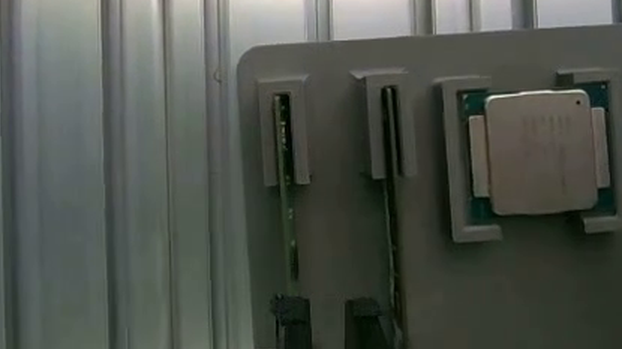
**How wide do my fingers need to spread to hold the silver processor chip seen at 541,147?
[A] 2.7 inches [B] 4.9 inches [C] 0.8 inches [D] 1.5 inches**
D

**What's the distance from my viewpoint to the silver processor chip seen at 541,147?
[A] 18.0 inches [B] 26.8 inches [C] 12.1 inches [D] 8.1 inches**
D

